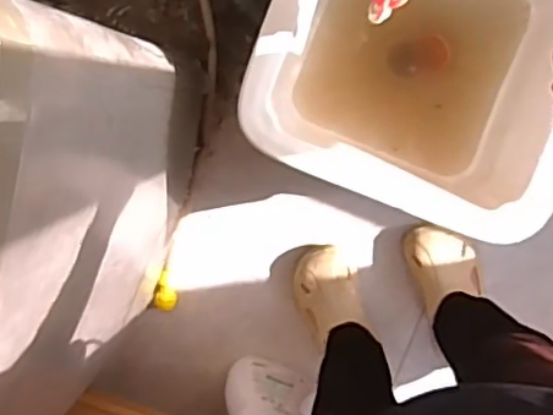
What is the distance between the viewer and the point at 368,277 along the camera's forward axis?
1.228 meters

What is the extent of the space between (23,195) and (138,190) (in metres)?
0.339

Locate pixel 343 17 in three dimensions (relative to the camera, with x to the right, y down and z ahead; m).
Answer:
(0.096, -0.278, 0.993)

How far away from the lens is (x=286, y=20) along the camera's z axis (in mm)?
797

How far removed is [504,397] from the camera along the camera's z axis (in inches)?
18.44

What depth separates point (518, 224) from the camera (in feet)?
2.578

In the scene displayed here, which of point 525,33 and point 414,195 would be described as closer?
point 414,195

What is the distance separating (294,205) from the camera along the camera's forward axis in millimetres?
1224

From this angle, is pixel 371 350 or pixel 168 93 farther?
pixel 371 350

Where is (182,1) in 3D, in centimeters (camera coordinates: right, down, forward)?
(-16.6, -36.3, 117.2)

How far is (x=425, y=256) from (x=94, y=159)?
2.331ft

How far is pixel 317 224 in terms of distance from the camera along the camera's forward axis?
1226 mm

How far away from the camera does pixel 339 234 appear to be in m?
1.219

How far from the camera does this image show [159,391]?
4.167 ft

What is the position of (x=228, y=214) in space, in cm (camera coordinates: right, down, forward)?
(-8.9, 1.1, 123.7)

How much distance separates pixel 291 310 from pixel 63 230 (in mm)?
747

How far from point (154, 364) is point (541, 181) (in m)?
0.757

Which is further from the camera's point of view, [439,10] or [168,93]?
[439,10]

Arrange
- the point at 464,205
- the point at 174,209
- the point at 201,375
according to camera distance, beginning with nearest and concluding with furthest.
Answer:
1. the point at 464,205
2. the point at 174,209
3. the point at 201,375

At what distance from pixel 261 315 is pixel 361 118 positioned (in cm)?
43.1

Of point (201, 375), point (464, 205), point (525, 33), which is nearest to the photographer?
point (464, 205)

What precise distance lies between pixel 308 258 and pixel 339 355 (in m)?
0.176

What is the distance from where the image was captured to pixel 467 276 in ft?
3.833
